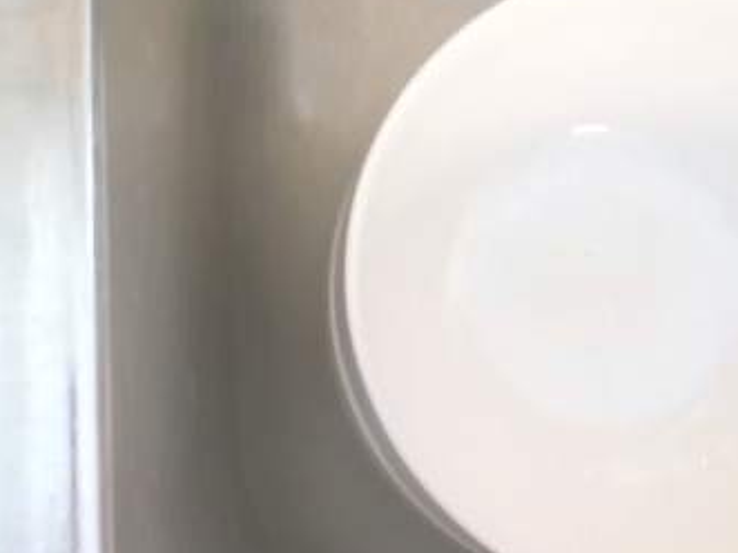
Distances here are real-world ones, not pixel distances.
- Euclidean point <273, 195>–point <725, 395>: 15 cm
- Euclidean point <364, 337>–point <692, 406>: 9 cm
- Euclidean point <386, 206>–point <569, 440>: 8 cm
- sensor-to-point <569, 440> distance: 35 cm
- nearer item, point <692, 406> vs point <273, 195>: point <692, 406>
